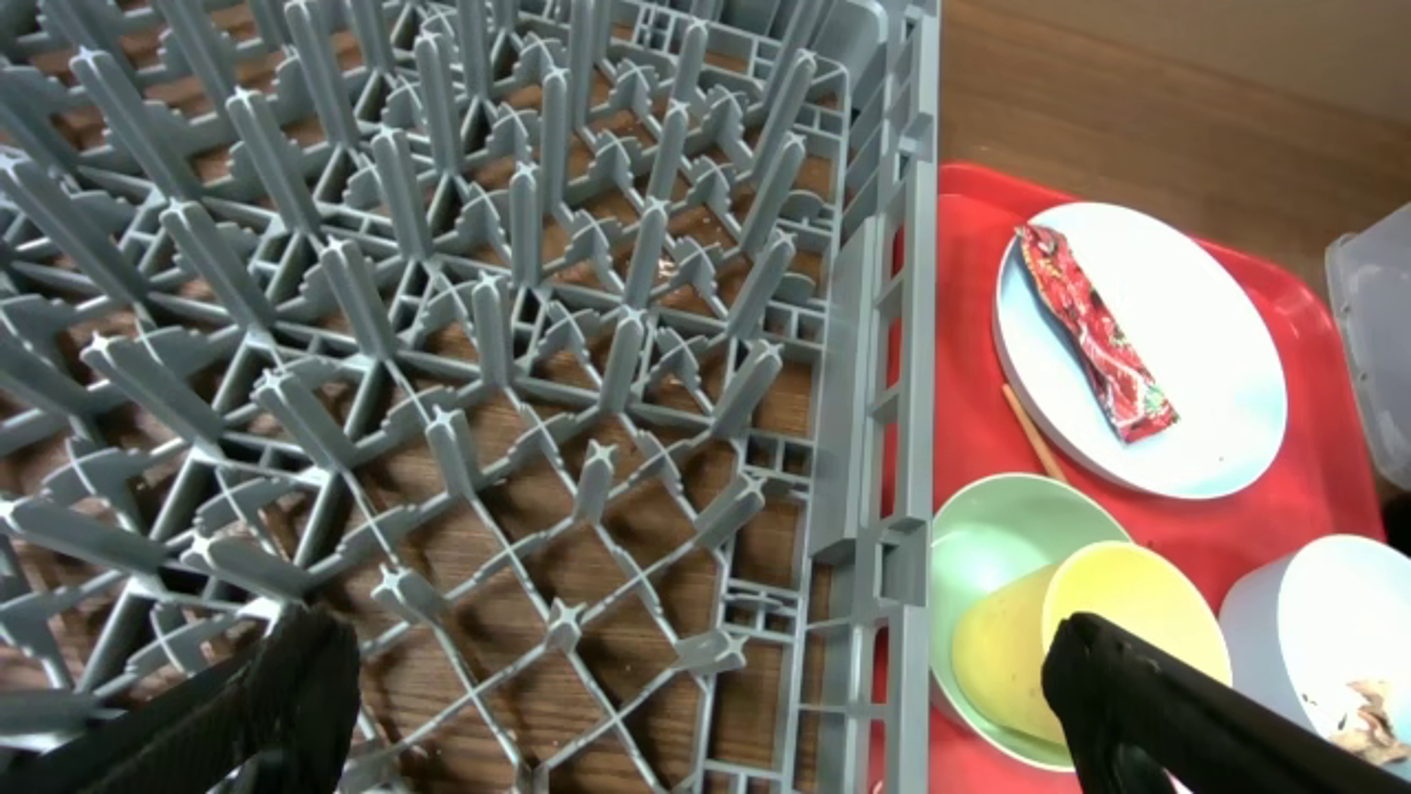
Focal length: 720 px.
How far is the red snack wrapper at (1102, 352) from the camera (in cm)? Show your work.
Real span ≈ 13.4 cm
Endpoints: (1023, 226), (1153, 433)
Span in pixels = √((1153 - 1023)² + (433 - 226)²) = 244 px
Distance from the camera = focal length × real span / span in pixels = 720 × 13.4 / 244 = 39.5 cm
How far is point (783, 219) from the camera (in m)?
0.39
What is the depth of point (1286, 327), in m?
0.46
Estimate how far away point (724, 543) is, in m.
0.31
